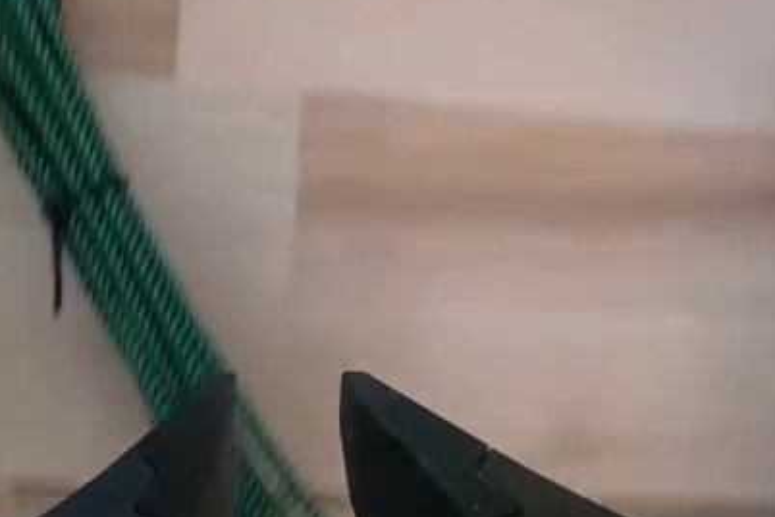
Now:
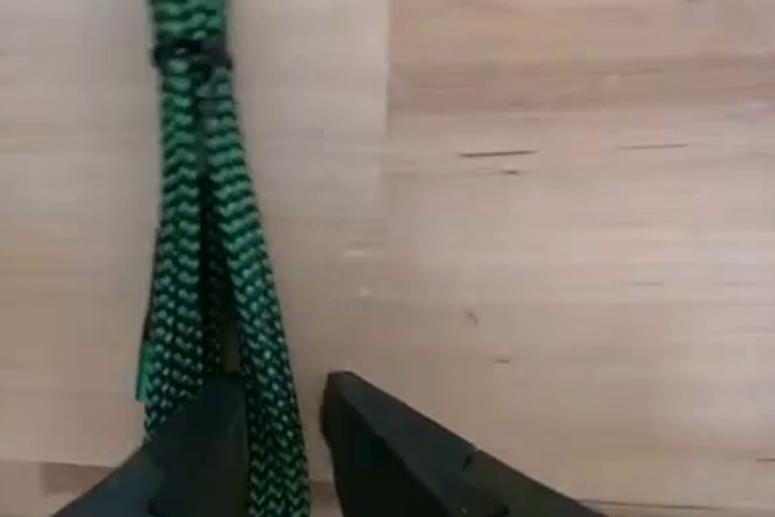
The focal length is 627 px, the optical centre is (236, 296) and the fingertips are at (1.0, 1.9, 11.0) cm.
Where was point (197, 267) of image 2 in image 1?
[143, 314]
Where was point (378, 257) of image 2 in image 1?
[286, 313]
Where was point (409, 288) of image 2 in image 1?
[306, 335]
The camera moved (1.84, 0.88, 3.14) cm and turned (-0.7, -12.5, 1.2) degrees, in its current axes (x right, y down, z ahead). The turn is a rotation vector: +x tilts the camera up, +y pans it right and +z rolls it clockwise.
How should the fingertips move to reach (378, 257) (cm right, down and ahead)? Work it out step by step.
Match in image 1: (286, 313)
Lens distortion: small
With the camera's turn undone = (286, 313) rotated by (0.7, 12.5, -1.2) degrees = (429, 303)
Parallax in x = 429 - 378 = 51 px
Pixels from centre = 429 - 236 = 193 px
Depth = (focal length * move right - pixels from centre * move ahead) / parallax = (627 * 1.84 - 193 * 3.14) / 51 = (1153.68 - 606.02) / 51 = 547.66 / 51 = 10.7 cm
Right of the camera = (x - centre x) * depth / focal length = (378 - 236) * 10.7 / 627 = 2.4 cm
Down from the camera = (y - centre y) * depth / focal length = (257 - 296) * 10.7 / 627 = -0.7 cm
Offset = (right, down, depth) - fingertips = (2.4, -0.7, 10.7) - (1.0, 1.9, 11.0) = (1.4, -2.6, -0.3) cm
Is that point where the fingertips would close? no
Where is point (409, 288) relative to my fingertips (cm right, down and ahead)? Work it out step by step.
Match in image 1: (306, 335)
Lens distortion: small
With the camera's turn undone = (306, 335) rotated by (0.7, 12.5, -1.2) degrees = (451, 326)
Parallax in x = 451 - 409 = 42 px
Pixels from centre = 451 - 236 = 215 px
Depth = (focal length * move right - pixels from centre * move ahead) / parallax = (627 * 1.84 - 215 * 3.14) / 42 = (1153.68 - 675.1) / 42 = 478.58 / 42 = 11.4 cm
Right of the camera = (x - centre x) * depth / focal length = (409 - 236) * 11.4 / 627 = 3.1 cm
Down from the camera = (y - centre y) * depth / focal length = (288 - 296) * 11.4 / 627 = -0.1 cm
Offset = (right, down, depth) - fingertips = (3.1, -0.1, 11.4) - (1.0, 1.9, 11.0) = (2.1, -2.0, 0.4) cm
Is that point where the fingertips would close? maybe
